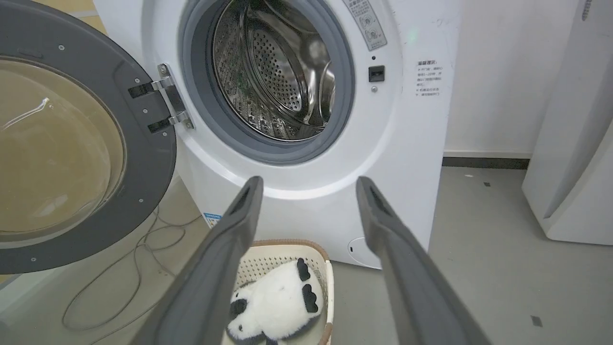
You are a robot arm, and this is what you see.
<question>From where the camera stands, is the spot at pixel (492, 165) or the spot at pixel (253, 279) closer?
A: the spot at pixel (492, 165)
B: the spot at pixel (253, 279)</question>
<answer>B: the spot at pixel (253, 279)</answer>
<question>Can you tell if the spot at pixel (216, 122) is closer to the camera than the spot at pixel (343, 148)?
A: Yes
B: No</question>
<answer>B: No</answer>
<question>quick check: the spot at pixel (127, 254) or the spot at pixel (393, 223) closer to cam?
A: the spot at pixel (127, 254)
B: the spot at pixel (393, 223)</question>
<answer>B: the spot at pixel (393, 223)</answer>
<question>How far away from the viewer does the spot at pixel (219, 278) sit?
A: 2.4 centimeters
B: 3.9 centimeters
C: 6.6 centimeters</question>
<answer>C: 6.6 centimeters</answer>
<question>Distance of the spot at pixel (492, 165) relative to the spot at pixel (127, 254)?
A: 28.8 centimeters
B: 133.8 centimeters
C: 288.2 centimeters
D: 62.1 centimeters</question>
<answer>B: 133.8 centimeters</answer>
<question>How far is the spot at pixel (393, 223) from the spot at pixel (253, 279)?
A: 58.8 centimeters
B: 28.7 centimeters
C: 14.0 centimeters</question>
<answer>A: 58.8 centimeters</answer>
